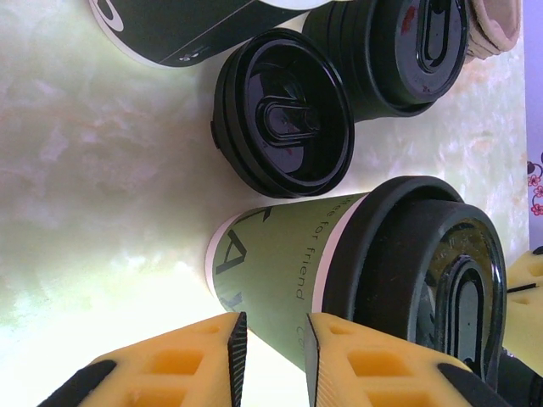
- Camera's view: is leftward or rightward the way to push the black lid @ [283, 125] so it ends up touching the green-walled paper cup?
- rightward
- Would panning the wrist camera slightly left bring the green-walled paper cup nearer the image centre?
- no
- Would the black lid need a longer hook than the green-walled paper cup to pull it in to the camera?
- yes
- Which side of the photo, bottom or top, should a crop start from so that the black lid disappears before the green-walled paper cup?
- top
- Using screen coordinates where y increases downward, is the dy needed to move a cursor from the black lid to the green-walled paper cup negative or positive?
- positive
